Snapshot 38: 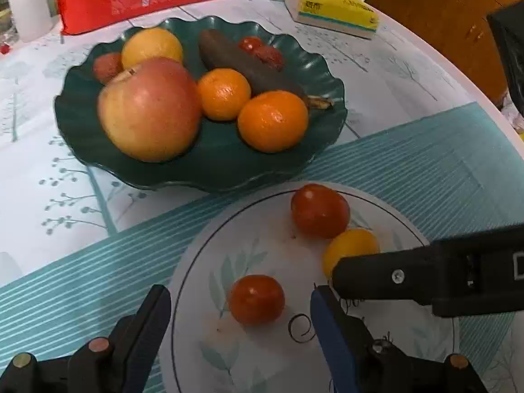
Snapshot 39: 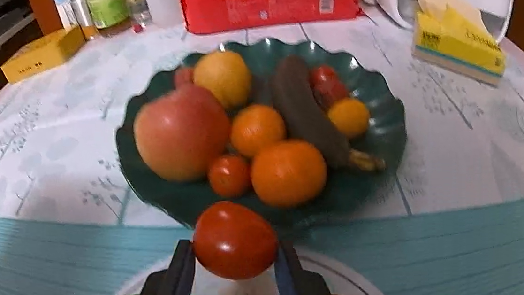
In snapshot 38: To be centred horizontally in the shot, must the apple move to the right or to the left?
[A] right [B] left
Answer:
A
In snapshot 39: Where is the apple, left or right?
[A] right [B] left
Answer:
B
